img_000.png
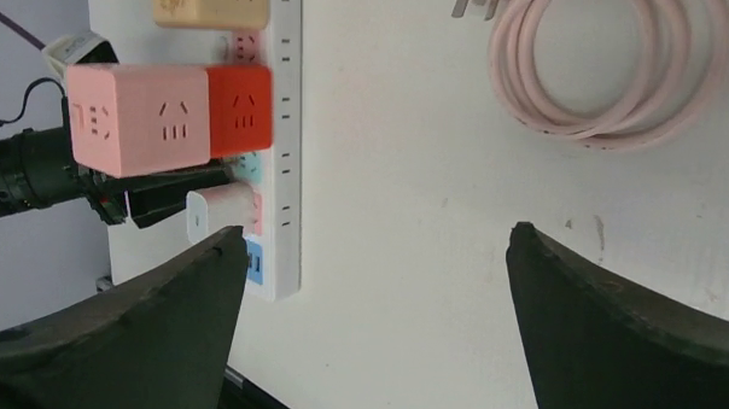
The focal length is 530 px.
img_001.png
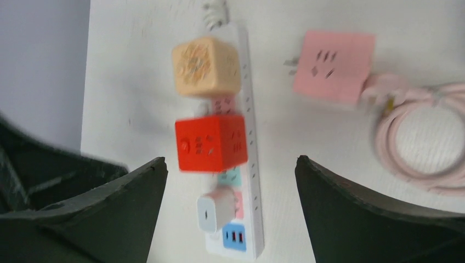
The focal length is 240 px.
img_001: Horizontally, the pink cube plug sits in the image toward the right.
